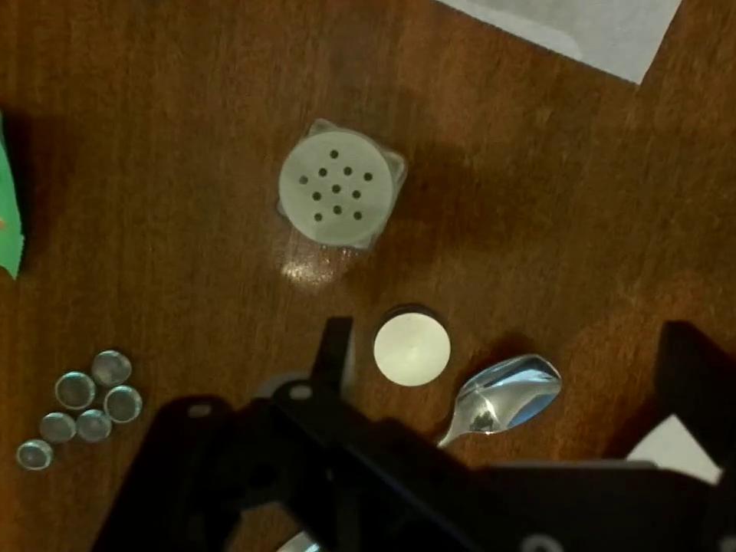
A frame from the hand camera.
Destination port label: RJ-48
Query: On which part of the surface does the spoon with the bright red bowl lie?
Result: The spoon's bowl is silver, not red.
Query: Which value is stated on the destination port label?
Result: RJ-48
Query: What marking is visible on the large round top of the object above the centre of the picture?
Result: A pattern of small dark holes.
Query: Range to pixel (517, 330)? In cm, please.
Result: 31.0 cm
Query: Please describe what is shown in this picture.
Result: A brown wooden surface holds a round-topped shaker, a white disc, a shiny spoon and a cluster of small round discs, with black gripper parts in the foreground.
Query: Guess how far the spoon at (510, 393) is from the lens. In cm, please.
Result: 29.5 cm
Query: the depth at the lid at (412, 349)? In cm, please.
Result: 30.2 cm
